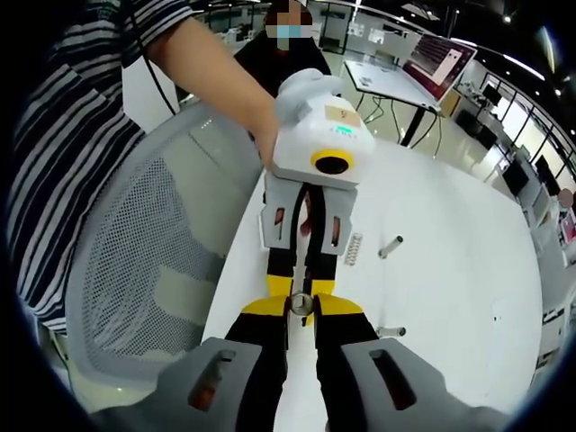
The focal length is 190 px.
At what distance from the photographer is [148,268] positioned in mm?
190

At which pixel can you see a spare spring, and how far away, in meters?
[354, 250], 0.279 meters

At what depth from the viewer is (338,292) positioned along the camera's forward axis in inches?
9.68

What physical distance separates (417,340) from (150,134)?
47.0 centimetres

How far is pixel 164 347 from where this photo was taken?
6.37 inches

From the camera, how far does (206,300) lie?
10.42 inches

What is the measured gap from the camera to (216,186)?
28.8 cm

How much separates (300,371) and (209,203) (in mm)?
277

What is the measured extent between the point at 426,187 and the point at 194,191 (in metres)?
0.490

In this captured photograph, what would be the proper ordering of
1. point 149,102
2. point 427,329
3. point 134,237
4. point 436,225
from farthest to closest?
1. point 149,102
2. point 436,225
3. point 427,329
4. point 134,237

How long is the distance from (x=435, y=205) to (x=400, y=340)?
30.8 centimetres

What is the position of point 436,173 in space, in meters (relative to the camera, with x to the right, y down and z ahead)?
(0.405, -0.112, 0.431)

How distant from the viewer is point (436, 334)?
201mm

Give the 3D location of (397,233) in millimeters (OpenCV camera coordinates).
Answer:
(182, 39, 308)

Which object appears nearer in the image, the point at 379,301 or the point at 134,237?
the point at 134,237

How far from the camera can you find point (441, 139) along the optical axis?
2.215m

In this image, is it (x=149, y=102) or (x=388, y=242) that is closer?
(x=388, y=242)

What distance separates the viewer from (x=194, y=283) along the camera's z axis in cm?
25.0
